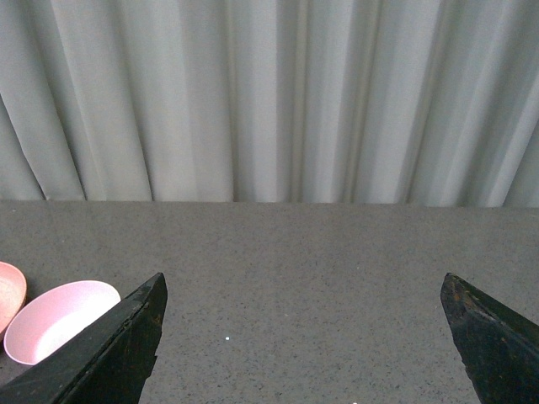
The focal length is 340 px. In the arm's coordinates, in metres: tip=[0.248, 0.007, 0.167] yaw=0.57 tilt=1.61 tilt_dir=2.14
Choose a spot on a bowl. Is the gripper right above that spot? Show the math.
Bowl: at (64, 310)
Where the gripper would land: below the picture
Gap right in the picture ≈ -0.279 m
Gap up in the picture ≈ 0.239 m
Picture right, in the arm's axes = (cos(yaw), sin(yaw)) = (cos(0.57), sin(0.57)) = (0.842, 0.540)
Picture up, in the arm's axes = (-sin(yaw), cos(yaw)) = (-0.540, 0.842)
Move = gap right · picture right + gap up · picture up = -0.279 · (0.842, 0.540) + 0.239 · (-0.540, 0.842) = (-0.364, 0.051) m
Target = tip + move = (0.248, 0.007) + (-0.364, 0.051) = (-0.116, 0.058) m
Length of the move = √((-0.364)² + 0.051²) = 0.368 m
Lined up (within 0.02 m)? 0.368 ≥ 0.02, so no
